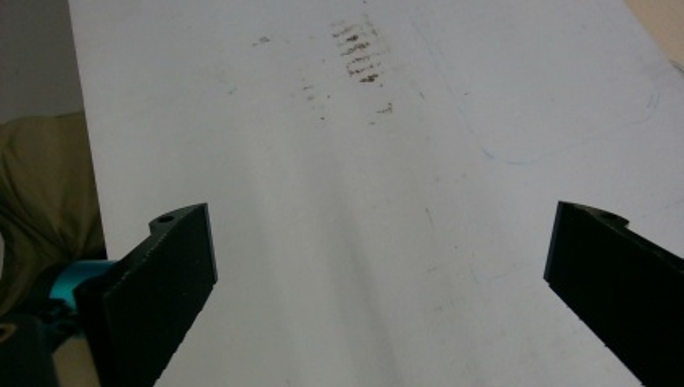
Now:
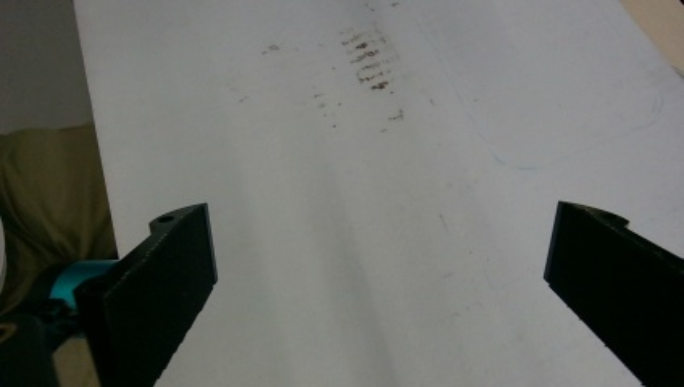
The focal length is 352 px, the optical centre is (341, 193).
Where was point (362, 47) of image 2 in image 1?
[353, 39]
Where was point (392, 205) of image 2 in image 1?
[378, 198]
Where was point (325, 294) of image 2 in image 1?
[308, 286]
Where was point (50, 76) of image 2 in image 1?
[57, 69]
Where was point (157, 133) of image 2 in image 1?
[146, 124]
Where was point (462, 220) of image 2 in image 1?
[448, 214]
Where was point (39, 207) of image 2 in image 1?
[37, 196]
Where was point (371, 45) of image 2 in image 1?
[362, 38]
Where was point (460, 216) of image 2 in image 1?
[447, 211]
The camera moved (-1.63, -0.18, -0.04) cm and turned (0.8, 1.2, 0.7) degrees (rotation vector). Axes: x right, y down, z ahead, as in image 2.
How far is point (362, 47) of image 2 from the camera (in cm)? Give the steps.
In image 1: (353, 39)
Lens distortion: small
Corrected for the turn = (353, 39) rotated by (-0.8, -1.2, -0.7) degrees = (344, 45)
Shift in x = 344 - 362 = -18 px
Pixels from centre = 344 - 341 = 3 px
Depth = (focal length * move right - pixels from centre * move ahead) / shift = (352 * (-1.63) - 3 * (-0.04)) / (-18) = (-573.76 - (-0.12)) / (-18) = -573.64 / (-18) = 31.9 cm
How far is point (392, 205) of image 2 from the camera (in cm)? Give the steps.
In image 1: (378, 198)
Lens distortion: small
Corrected for the turn = (378, 198) rotated by (-0.8, -1.2, -0.7) degrees = (371, 202)
Shift in x = 371 - 392 = -21 px
Pixels from centre = 371 - 341 = 30 px
Depth = (focal length * move right - pixels from centre * move ahead) / shift = (352 * (-1.63) - 30 * (-0.04)) / (-21) = (-573.76 - (-1.2)) / (-21) = -572.56 / (-21) = 27.3 cm
